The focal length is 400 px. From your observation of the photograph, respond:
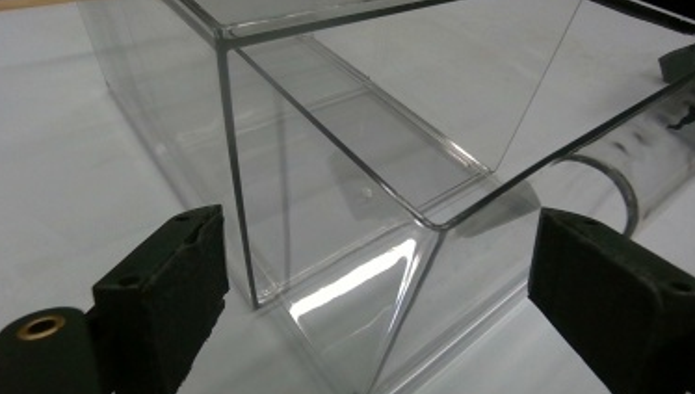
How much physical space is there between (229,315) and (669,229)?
234 millimetres

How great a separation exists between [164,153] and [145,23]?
0.276 ft

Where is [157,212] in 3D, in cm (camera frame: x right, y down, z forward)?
(-9.1, 0.8, 19.0)

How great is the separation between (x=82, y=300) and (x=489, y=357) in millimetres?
163

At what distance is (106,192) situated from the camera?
195 millimetres

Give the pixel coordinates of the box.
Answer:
(391, 290)

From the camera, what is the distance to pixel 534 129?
0.909 feet

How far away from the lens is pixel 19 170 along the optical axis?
0.654ft

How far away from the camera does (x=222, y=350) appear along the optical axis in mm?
149

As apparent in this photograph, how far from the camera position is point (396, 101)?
272mm

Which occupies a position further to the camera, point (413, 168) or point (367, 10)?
point (413, 168)

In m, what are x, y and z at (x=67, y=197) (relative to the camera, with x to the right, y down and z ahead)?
(-0.135, 0.000, 0.190)

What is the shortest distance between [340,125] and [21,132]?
7.07 inches

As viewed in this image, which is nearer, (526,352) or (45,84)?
(526,352)

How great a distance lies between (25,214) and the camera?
18.1cm

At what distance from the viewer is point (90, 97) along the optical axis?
245mm

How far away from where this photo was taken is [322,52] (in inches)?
12.19
